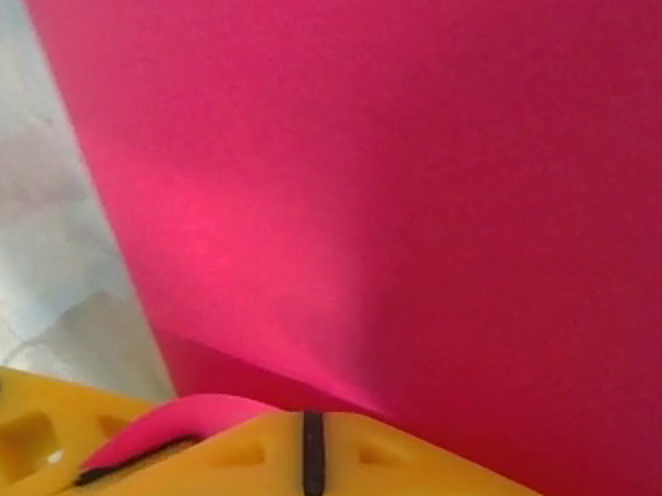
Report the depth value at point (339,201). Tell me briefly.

Roughly 80 mm from the viewpoint.

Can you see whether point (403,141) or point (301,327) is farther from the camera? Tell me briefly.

Point (301,327), by depth.

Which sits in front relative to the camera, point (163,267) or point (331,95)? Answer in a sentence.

Point (331,95) is in front.

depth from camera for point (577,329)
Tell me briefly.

Estimated at 70 mm.

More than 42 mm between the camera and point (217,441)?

yes

